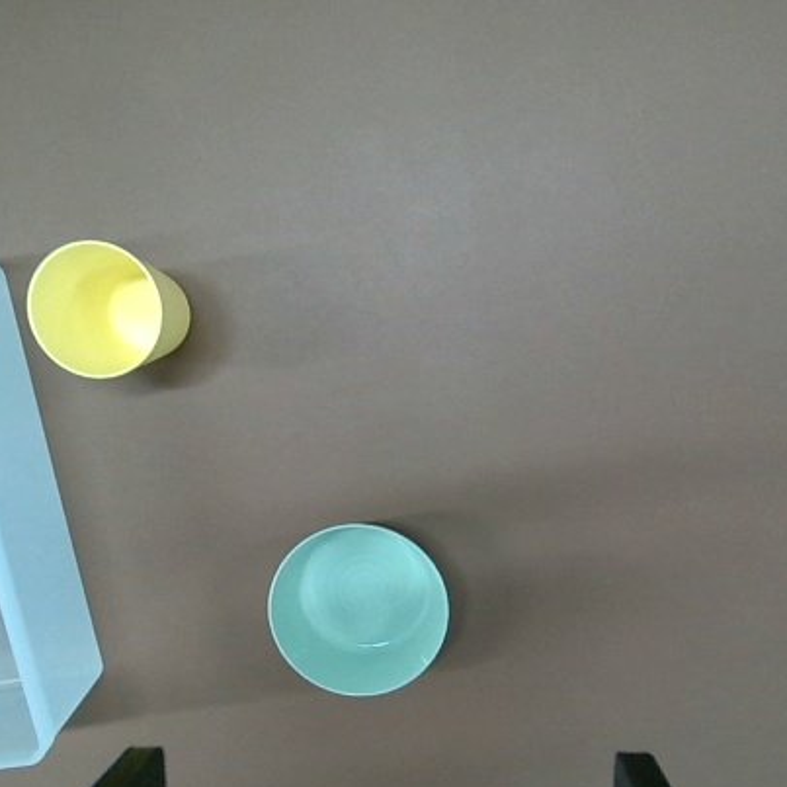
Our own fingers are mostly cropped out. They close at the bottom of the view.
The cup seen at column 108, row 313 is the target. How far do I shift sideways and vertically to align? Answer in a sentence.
For a straight-on approach to the cup seen at column 108, row 313, shift the end effector 211 millimeters left and 141 millimeters up.
